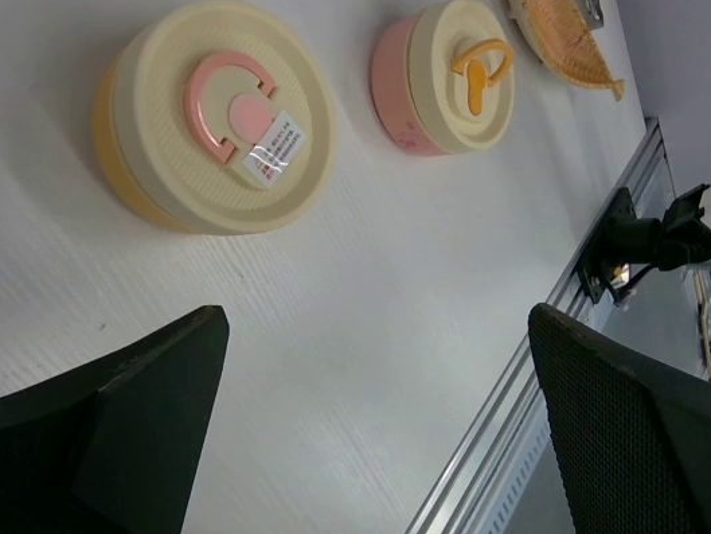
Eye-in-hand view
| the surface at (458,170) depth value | 0.49 metres |
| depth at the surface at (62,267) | 0.27 metres |
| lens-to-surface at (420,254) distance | 0.46 metres |
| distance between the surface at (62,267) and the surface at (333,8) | 0.26 metres |
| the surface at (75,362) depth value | 0.27 metres |
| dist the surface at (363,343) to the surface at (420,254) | 0.10 metres |
